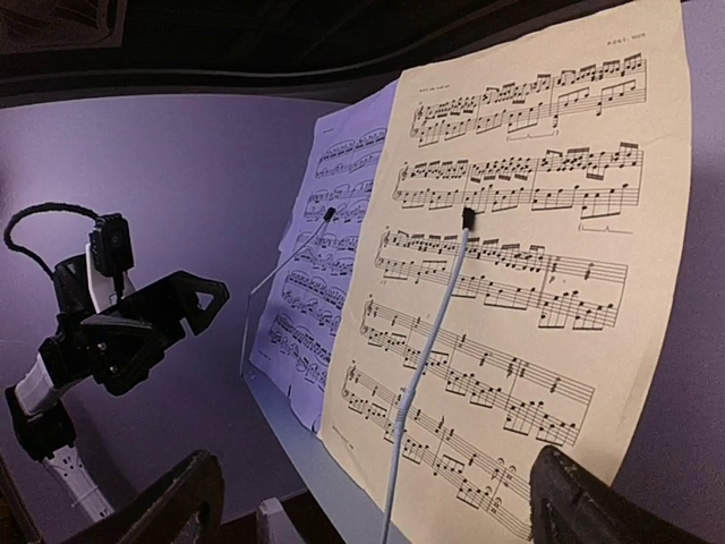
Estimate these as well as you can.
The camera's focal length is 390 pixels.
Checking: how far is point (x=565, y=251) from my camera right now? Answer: About 149 millimetres.
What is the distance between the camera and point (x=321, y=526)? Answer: About 692 millimetres.
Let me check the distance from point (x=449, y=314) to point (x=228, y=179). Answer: About 686 millimetres.
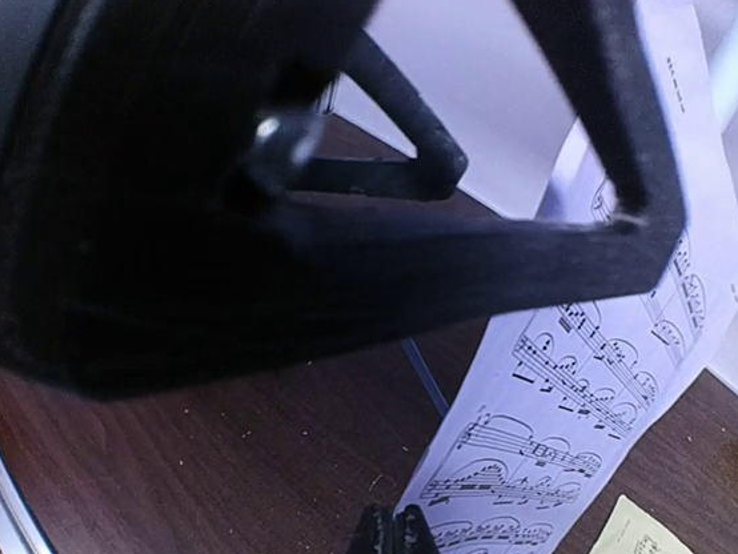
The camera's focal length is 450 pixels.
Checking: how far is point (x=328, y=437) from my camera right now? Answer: About 375 millimetres.
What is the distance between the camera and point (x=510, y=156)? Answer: About 662 millimetres.
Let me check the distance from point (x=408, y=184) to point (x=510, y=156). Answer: About 591 millimetres.
